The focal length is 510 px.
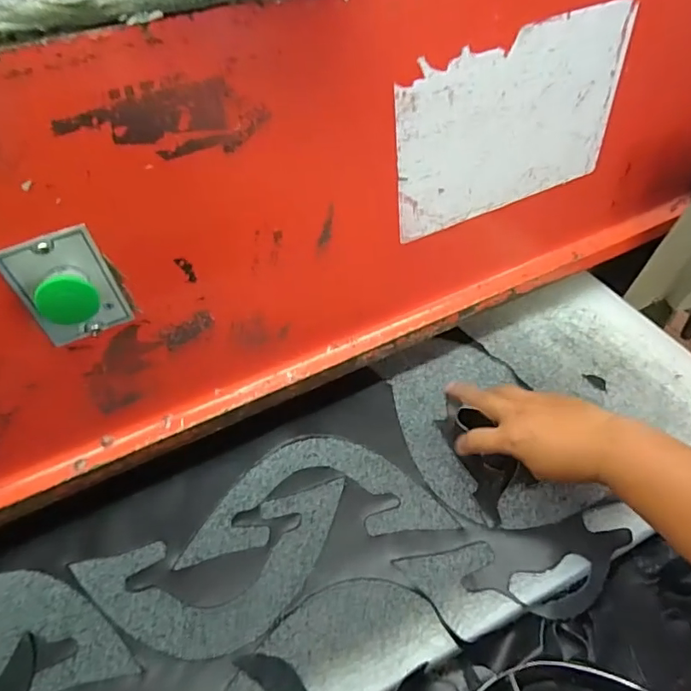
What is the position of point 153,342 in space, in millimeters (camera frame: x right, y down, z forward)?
(-163, -3, 447)

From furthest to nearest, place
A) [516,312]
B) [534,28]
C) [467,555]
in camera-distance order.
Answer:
1. [516,312]
2. [467,555]
3. [534,28]

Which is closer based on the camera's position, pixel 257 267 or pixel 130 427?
pixel 257 267

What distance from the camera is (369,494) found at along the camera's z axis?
512 millimetres

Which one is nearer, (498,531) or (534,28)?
(534,28)

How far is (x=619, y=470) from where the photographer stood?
0.386 meters

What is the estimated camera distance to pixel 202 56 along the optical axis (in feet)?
1.053

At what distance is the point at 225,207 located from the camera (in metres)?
0.397

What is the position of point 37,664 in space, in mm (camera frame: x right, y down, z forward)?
(-247, 256, 436)

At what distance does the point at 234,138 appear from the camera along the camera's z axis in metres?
0.363

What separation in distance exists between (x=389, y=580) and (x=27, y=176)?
41.2cm

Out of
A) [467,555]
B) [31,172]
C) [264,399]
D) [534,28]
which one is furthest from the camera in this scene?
[264,399]

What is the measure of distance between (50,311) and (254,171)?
0.177 metres

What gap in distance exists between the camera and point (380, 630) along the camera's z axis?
1.420 ft

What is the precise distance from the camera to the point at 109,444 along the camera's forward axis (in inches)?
19.52

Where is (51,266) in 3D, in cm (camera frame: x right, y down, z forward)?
(-20.4, -5.5, 36.6)

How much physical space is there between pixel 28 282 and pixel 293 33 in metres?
0.249

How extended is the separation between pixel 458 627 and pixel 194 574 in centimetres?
23.7

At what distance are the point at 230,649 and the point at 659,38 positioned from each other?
0.666 m

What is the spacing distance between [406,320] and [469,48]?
27.0cm

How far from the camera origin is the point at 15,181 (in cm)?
32.6

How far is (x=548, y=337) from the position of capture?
2.048ft

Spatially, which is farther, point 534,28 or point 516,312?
point 516,312
